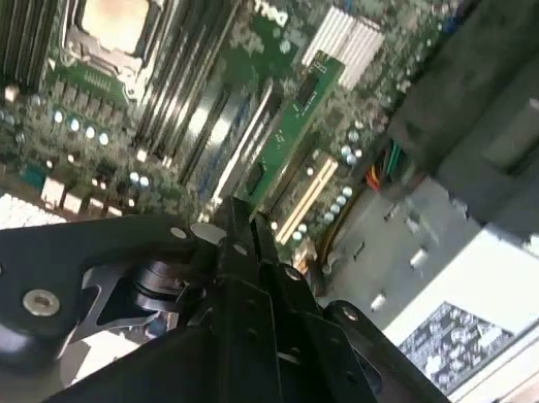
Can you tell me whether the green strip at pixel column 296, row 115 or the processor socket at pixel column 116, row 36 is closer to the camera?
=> The green strip.
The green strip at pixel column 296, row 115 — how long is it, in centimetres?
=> 6.3 cm.
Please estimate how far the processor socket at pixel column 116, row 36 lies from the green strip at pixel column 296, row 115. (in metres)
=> 0.205 m.
